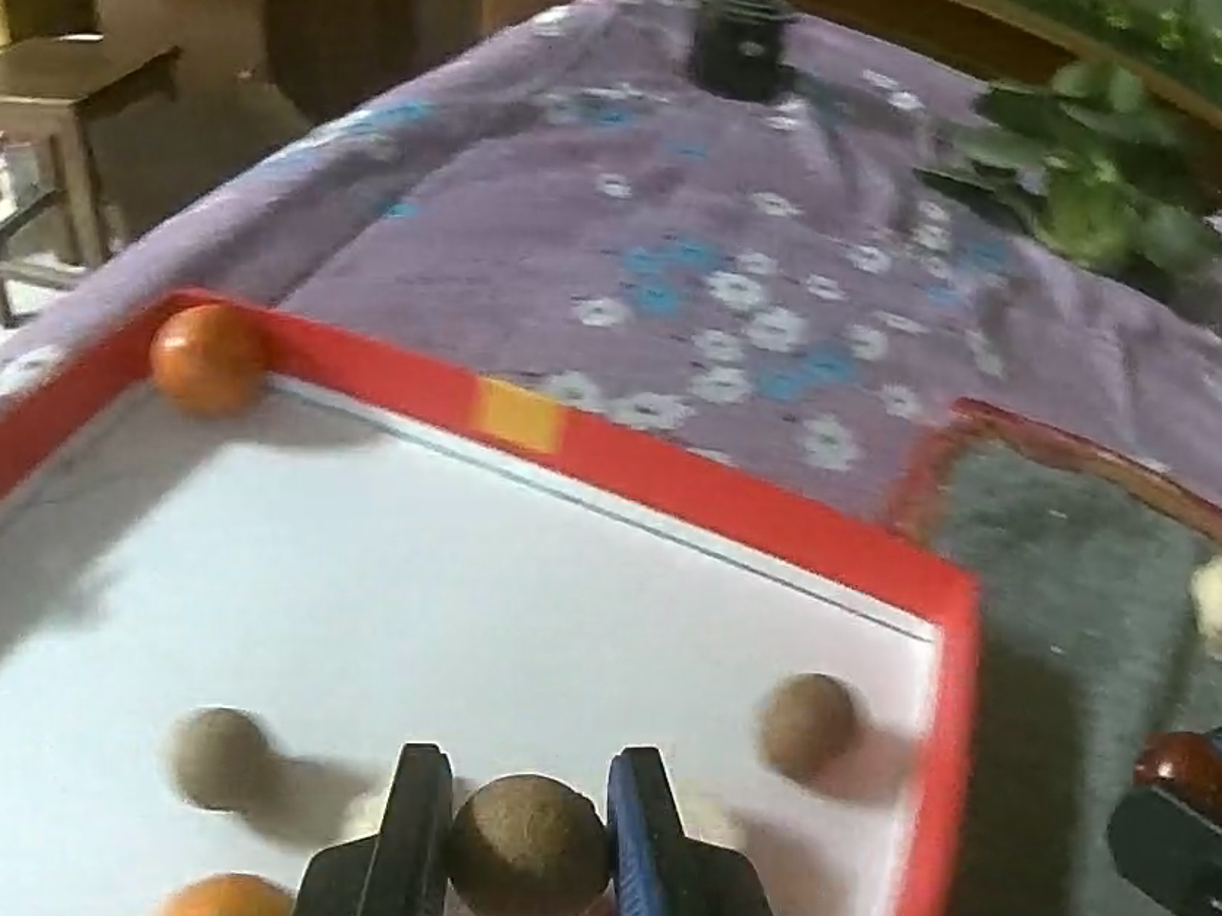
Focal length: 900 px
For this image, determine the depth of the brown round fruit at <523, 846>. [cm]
10.9 centimeters.

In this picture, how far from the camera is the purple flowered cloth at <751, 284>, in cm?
35.3 centimeters.

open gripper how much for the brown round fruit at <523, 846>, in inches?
0.8 inches.

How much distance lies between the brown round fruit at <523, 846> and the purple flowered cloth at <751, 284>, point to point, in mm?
301 millimeters.

